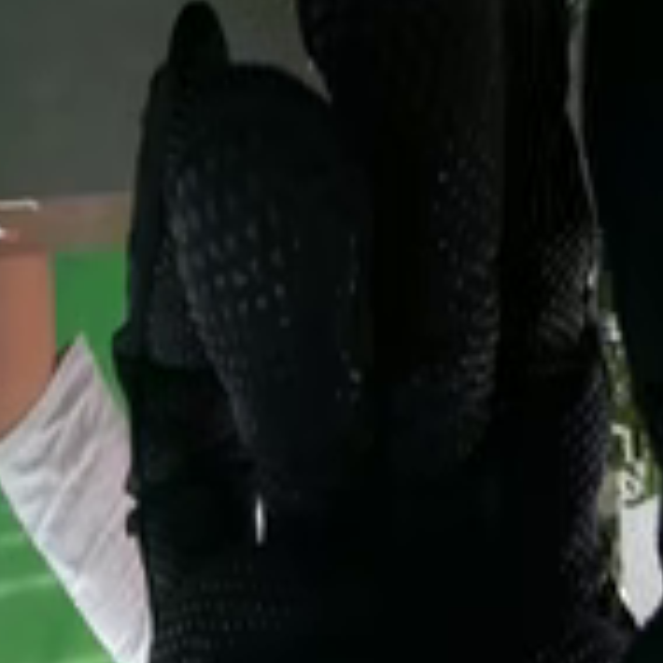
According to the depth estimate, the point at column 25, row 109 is 19.8 cm from the camera.
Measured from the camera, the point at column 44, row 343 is 59.7 cm away.
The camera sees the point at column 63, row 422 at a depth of 63.1 cm.
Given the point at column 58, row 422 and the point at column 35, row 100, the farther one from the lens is the point at column 58, row 422.
